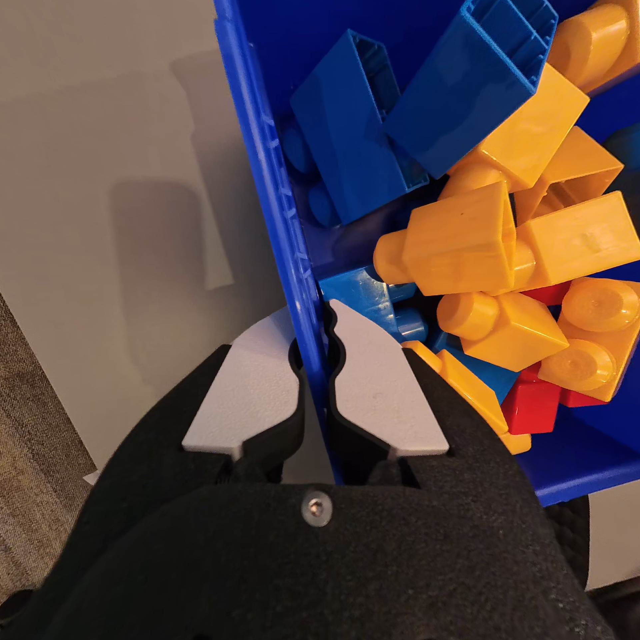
Query: Find the real distance, not the image one, between the point at (x=206, y=31) and the point at (x=172, y=557).
Result: Around 22.4 cm.
Query: How far away does the point at (x=411, y=413) sit from the point where this was shot?
Result: Depth: 7.2 cm.
Query: camera to the point at (x=206, y=31) distance pls
Result: The depth is 14.6 cm.
Query: Tell me if the point at (x=172, y=557) is beyond 8.2 cm from the camera. Return a boolean.
Result: False
